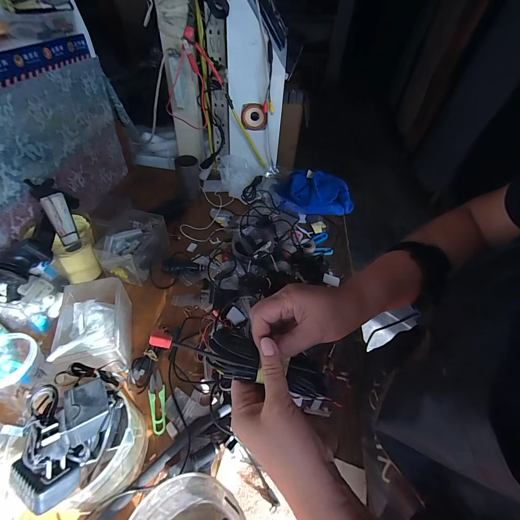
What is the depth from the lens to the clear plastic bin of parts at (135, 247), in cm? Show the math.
Edges: (135, 209), (135, 285)
Actual size across the line of sight ≈ 17.1 cm
Size in pixels = 285 − 209 = 76 px
Focal length ≈ 270 px
Depth = focal length × actual size ÷ size in pixels = 270 × 17.1 ÷ 76 = 60.8 cm
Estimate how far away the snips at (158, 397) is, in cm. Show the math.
Edges: (155, 368), (158, 435)
Actual size across the line of sight ≈ 10.9 cm
Size in pixels = √((158 − 155)² + (435 − 368)²) = 67 px
Depth = focal length × actual size ÷ size in pixels = 270 × 10.9 ÷ 67 = 43.9 cm
